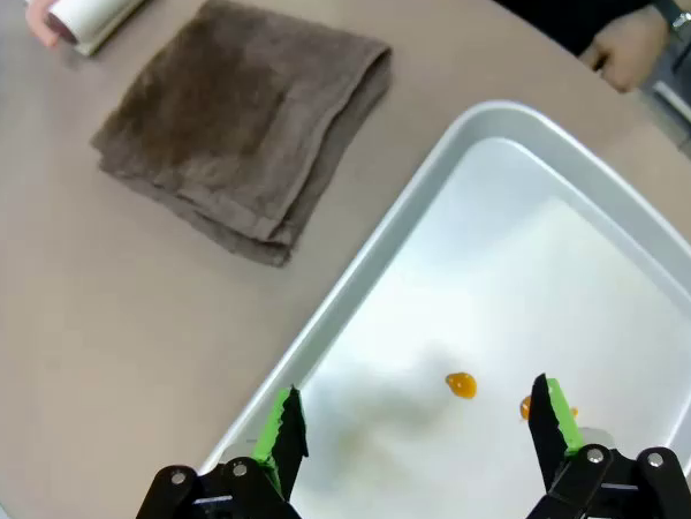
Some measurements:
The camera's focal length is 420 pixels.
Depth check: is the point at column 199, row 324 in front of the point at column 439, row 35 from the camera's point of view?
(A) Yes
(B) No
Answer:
(A)
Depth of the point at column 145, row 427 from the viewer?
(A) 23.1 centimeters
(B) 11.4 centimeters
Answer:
(A)
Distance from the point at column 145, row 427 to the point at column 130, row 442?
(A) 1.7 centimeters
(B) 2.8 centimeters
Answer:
(A)
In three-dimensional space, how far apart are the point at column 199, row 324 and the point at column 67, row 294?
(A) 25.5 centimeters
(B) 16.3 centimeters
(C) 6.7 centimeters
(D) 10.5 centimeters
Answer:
(D)
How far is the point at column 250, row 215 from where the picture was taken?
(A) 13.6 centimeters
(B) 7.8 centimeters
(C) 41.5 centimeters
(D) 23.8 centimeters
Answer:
(D)
